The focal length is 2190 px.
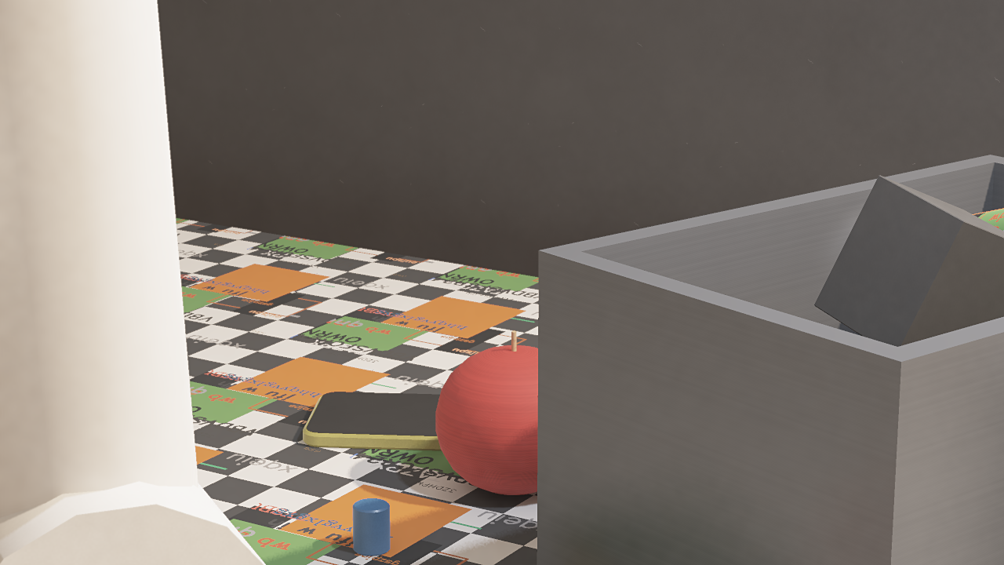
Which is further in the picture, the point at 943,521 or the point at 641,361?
the point at 641,361

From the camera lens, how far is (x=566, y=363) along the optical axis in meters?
0.93

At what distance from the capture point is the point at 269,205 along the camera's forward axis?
174.1 centimetres

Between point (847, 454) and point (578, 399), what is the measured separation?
0.15 meters

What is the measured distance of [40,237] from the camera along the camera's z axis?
0.58 meters

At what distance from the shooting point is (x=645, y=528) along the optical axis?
907 mm

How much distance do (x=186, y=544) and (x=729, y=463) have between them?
0.32 m

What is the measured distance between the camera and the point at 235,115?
5.702 ft

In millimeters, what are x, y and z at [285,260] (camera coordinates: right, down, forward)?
(-154, -16, 1568)

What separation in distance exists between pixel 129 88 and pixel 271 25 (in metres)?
1.13

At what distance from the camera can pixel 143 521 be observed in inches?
23.28

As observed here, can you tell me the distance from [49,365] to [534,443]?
520mm

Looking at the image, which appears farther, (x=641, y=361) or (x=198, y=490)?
(x=641, y=361)

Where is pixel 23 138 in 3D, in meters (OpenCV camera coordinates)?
(-0.124, -0.037, 0.570)

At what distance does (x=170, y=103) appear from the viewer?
5.809 ft

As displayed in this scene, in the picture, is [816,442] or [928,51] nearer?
[816,442]

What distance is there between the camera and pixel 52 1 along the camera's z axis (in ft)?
1.84

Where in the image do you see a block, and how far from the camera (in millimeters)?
(914,268), 925 millimeters
